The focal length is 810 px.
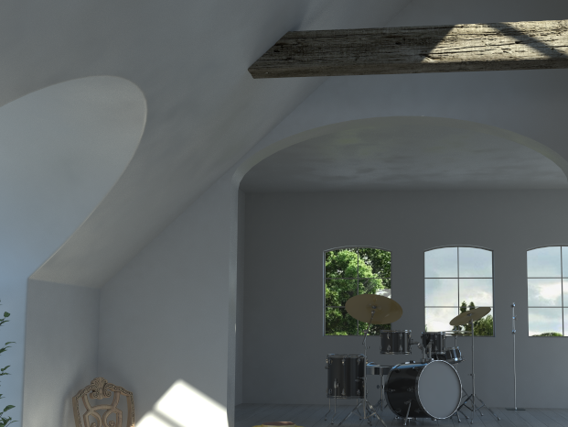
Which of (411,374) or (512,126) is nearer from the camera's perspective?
(512,126)

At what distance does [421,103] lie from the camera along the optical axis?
6.13 m

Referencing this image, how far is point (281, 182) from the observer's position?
10.8m

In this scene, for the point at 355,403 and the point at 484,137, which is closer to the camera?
the point at 484,137

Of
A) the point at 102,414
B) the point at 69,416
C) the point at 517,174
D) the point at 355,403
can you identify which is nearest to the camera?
the point at 69,416

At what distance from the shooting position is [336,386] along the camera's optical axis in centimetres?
871

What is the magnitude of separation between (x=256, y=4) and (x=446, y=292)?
7325 millimetres

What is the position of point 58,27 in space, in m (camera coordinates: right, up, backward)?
(-0.92, 0.76, -3.41)

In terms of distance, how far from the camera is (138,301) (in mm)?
6276

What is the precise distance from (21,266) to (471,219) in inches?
284

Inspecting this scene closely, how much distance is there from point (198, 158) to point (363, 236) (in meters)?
5.88

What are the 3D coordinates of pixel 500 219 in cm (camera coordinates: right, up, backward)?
(296, -8, -1097)

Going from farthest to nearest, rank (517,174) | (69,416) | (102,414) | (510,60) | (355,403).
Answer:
(355,403) → (517,174) → (102,414) → (69,416) → (510,60)

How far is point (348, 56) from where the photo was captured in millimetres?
4976

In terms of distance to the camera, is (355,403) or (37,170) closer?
(37,170)

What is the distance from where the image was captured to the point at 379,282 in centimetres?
1122

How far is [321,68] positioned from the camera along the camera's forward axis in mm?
5026

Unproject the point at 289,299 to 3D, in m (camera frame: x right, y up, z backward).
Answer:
(0.08, -1.19, -11.29)

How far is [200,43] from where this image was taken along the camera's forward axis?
4.39m

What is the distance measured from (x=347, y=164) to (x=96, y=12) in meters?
6.22

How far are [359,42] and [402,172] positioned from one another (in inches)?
201

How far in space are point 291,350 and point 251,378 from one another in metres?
0.68

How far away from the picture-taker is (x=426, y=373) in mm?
8528
